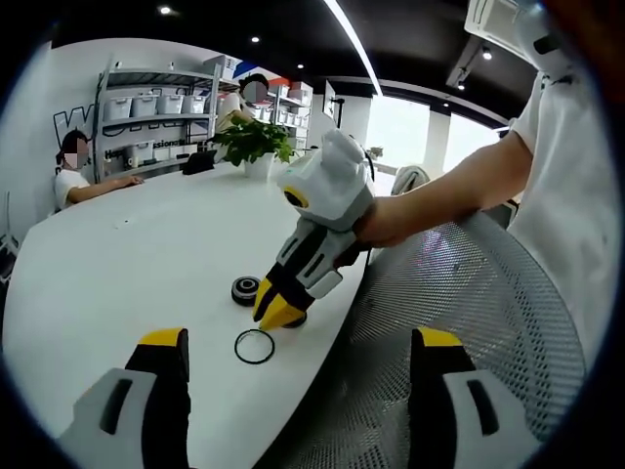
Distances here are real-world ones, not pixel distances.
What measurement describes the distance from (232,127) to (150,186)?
18.90 inches

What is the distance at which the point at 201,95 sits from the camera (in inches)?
90.68

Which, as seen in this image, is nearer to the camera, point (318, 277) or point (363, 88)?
point (318, 277)

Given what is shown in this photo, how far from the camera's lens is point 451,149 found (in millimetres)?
4185

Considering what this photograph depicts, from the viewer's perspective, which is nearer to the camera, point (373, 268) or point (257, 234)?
point (373, 268)

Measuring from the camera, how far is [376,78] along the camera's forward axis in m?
3.408

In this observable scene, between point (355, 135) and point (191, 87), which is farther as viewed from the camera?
point (355, 135)

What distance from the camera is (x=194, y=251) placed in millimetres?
347

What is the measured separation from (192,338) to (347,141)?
0.843ft

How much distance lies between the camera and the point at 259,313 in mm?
210

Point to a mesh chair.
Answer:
(469, 294)

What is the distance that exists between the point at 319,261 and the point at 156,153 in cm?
269.3

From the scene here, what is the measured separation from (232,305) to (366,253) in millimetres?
278

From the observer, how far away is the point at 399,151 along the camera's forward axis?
15.878 ft

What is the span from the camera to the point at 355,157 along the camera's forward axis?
15.5 centimetres

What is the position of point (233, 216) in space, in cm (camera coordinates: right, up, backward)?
(-19.2, 5.6, -51.1)

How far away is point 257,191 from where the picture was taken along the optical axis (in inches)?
29.37

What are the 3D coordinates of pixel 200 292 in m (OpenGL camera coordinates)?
(-0.153, -0.078, -0.260)

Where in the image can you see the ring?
[255,346]
